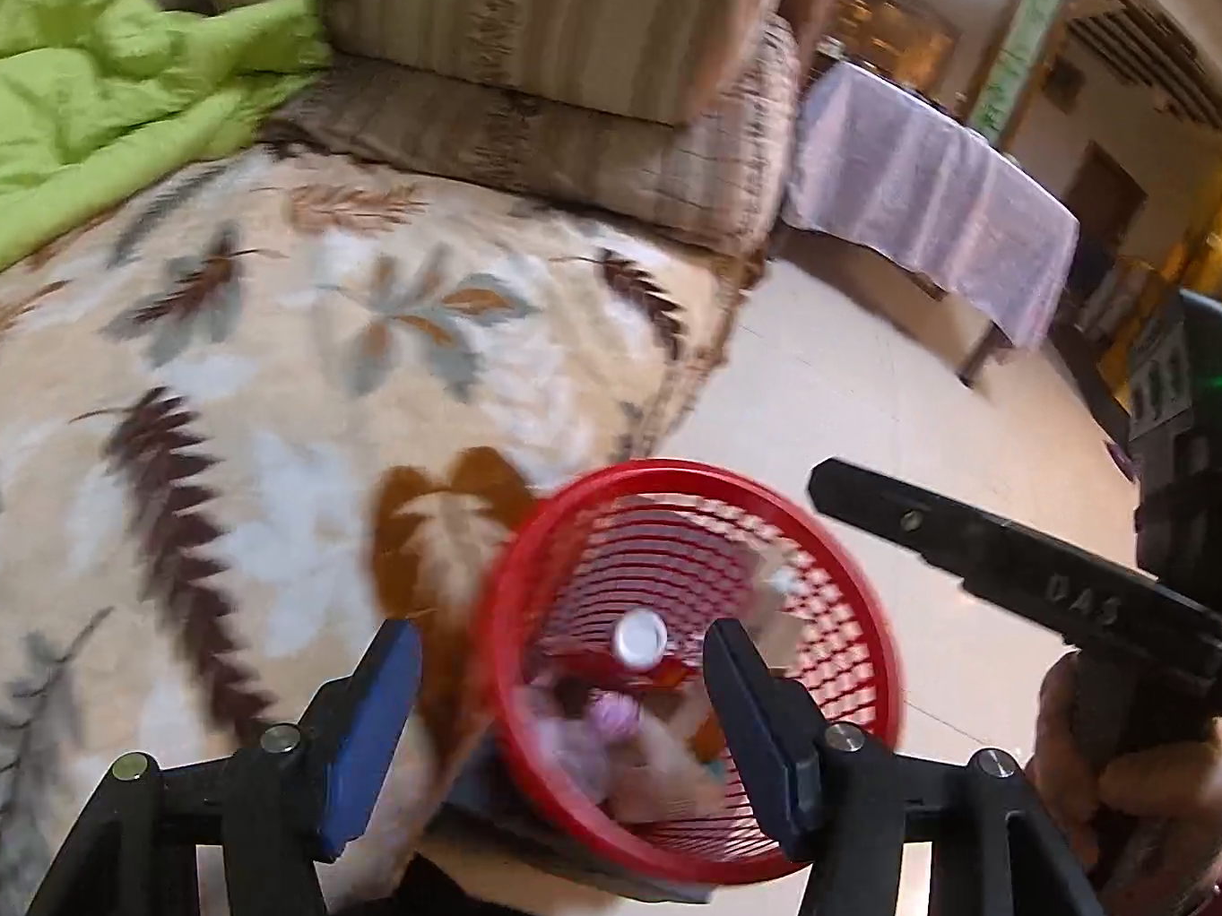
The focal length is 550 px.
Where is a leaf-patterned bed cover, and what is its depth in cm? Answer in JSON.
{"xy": [254, 391], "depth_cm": 26.2}
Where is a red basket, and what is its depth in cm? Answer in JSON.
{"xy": [868, 606], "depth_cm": 26.0}
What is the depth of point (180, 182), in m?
0.422
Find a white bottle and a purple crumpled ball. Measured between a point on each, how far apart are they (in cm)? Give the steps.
White bottle: at (641, 639), depth ≈ 28.7 cm
Purple crumpled ball: at (612, 718), depth ≈ 28.6 cm
Gap across the image ≈ 4.8 cm
Depth gap = 28.7 - 28.6 = 0.1 cm
Straight-line distance = √(gap across the image² + depth gap²) = √(4.8² + 0.1²) = 4.8 cm
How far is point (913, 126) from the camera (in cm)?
114.6
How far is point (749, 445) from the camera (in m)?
1.016
